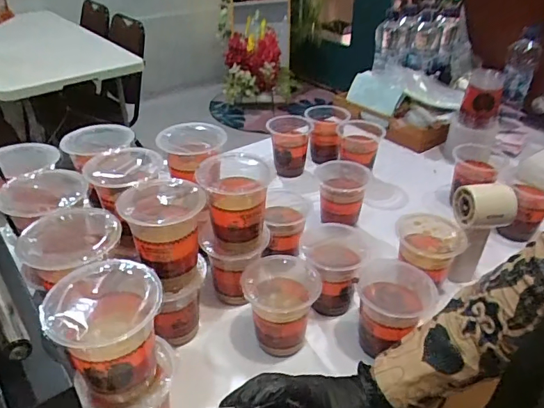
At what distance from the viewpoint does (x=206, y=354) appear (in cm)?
56.0

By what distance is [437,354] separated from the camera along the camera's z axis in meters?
0.446

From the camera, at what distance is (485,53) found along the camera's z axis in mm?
1141

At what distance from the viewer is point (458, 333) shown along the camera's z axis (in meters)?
0.440

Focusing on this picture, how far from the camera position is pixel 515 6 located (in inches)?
43.43

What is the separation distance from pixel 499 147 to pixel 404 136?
203mm

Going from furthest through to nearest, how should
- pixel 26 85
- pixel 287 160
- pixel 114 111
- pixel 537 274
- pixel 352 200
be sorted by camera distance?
pixel 114 111 > pixel 26 85 > pixel 287 160 > pixel 352 200 > pixel 537 274

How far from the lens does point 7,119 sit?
2.001m

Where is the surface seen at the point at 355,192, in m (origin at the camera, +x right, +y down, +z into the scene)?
(0.127, -0.017, 0.692)

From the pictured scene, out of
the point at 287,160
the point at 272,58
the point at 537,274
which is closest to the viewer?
the point at 537,274

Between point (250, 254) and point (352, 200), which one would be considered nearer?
point (250, 254)

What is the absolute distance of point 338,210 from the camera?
71.0cm

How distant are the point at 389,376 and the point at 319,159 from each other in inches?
21.59

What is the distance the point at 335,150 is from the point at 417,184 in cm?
17.3

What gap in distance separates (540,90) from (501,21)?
8.23 inches

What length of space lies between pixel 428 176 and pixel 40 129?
1815 millimetres

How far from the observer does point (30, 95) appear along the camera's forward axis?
176.8 cm

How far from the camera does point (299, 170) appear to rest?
0.896 m

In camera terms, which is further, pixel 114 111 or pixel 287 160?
pixel 114 111

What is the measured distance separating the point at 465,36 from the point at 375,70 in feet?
0.829

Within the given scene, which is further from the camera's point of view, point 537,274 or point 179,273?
point 179,273

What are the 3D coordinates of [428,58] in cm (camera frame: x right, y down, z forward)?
(36.6, -34.0, 106.5)

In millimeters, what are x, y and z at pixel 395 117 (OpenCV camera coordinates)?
(270, -189, 999)
